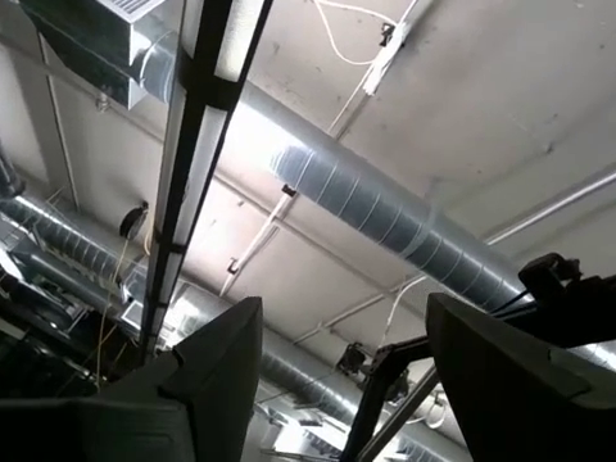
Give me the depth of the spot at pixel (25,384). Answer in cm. About 527.3 cm from the camera.
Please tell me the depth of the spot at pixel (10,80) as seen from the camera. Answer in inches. The depth is 128.7 in.
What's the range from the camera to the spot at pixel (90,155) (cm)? Estimated at 366.5 cm.
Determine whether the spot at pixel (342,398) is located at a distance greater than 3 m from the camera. Yes.
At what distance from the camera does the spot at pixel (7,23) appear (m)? Roughly 2.820 m.
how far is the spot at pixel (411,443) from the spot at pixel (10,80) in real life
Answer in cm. 523.7 cm or so.
